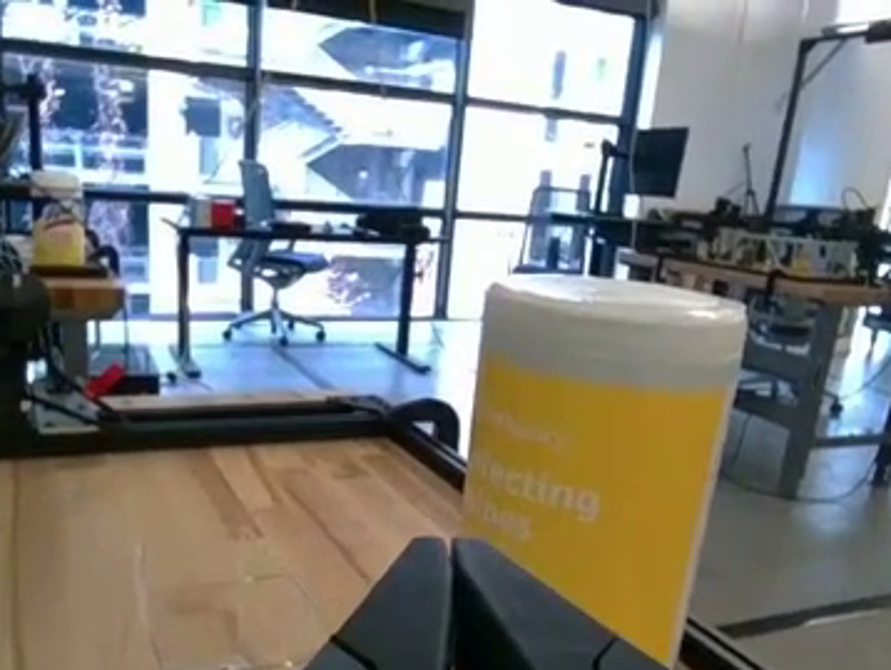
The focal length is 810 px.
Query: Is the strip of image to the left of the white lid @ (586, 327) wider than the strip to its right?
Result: yes
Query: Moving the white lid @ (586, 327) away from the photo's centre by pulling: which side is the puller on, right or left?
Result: right
